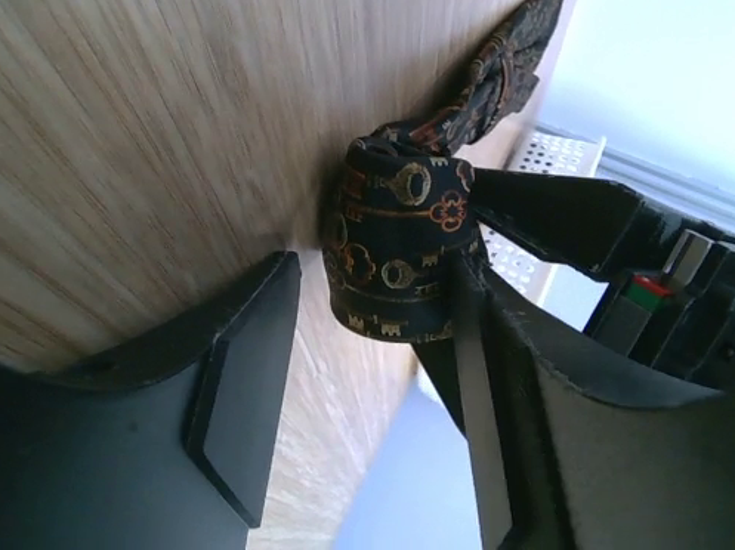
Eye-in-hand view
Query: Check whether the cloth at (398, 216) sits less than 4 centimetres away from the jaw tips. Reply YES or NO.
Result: YES
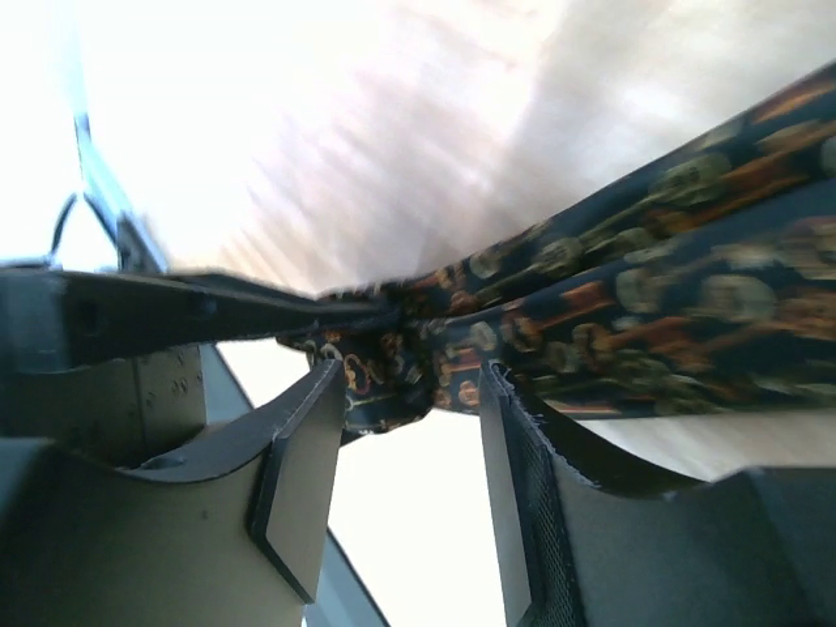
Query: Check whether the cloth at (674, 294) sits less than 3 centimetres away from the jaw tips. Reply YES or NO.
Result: NO
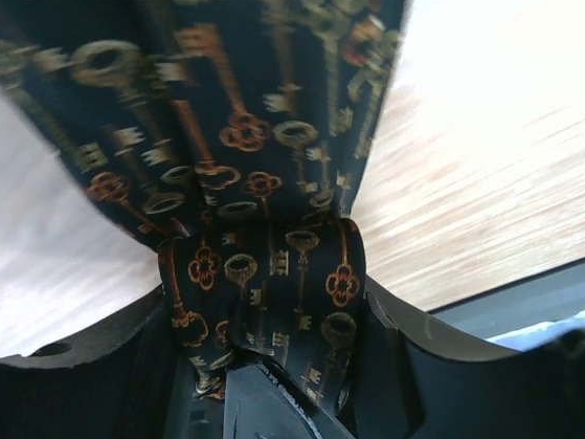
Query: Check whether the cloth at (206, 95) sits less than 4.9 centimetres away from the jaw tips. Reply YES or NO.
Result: NO
